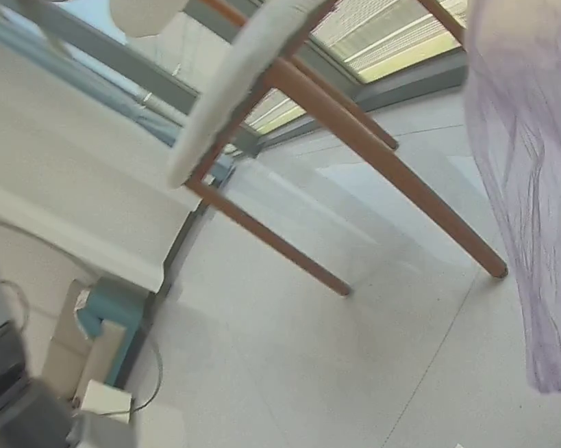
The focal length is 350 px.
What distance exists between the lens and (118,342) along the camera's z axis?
3576 millimetres

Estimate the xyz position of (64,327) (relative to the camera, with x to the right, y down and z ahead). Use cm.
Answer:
(-252.6, 108.7, 380.8)

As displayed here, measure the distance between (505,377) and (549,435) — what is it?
95 millimetres

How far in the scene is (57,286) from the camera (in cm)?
377.3

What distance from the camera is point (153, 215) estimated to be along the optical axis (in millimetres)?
3847

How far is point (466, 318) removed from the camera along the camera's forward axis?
1.516 ft

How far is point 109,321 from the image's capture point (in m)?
3.597

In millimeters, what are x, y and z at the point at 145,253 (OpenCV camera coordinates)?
(-1467, 289, 3860)

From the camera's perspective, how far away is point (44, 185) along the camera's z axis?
11.180 feet

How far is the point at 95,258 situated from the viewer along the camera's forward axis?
11.550 ft

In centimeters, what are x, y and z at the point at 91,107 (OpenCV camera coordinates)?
(-190.7, -118.6, 345.4)

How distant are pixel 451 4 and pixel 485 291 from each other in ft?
2.180

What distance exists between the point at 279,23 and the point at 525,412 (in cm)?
49.4

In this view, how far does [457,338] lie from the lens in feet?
1.510

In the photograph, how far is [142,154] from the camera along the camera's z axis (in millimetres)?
3721
